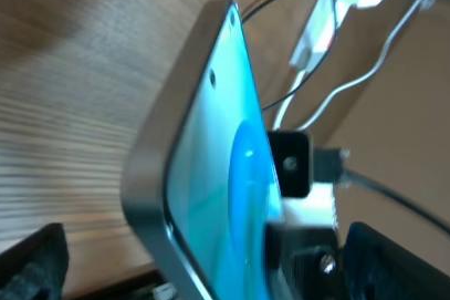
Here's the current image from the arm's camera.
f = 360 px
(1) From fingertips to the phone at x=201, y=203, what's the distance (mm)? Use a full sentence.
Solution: Measured from the fingertips, the phone at x=201, y=203 is 31 mm away.
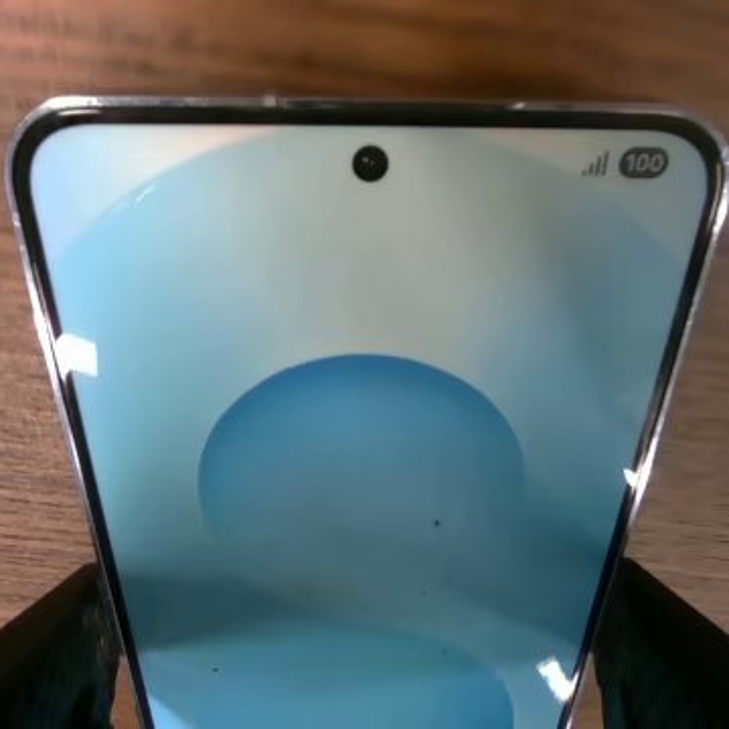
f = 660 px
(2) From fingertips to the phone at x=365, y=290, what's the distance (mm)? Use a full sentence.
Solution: Measured from the fingertips, the phone at x=365, y=290 is 51 mm away.
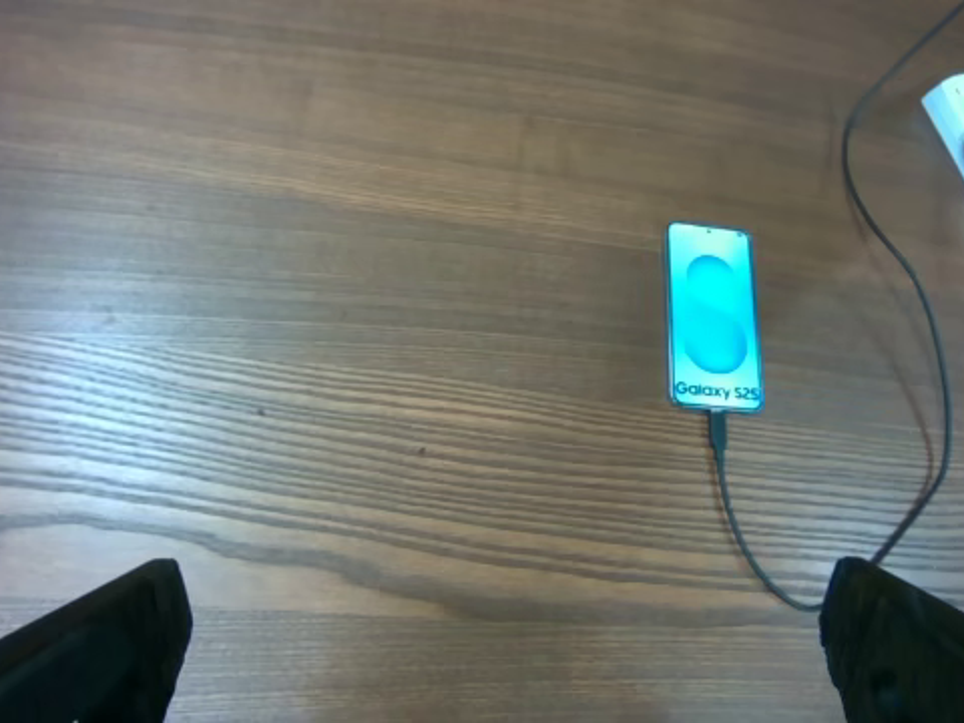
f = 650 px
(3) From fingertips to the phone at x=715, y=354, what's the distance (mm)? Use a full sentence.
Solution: Measured from the fingertips, the phone at x=715, y=354 is 415 mm away.
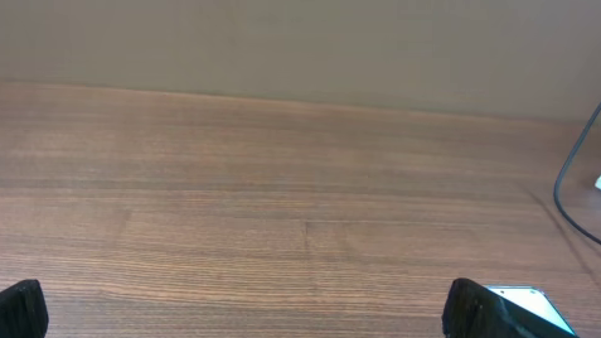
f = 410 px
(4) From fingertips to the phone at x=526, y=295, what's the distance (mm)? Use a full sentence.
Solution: Measured from the fingertips, the phone at x=526, y=295 is 340 mm away.
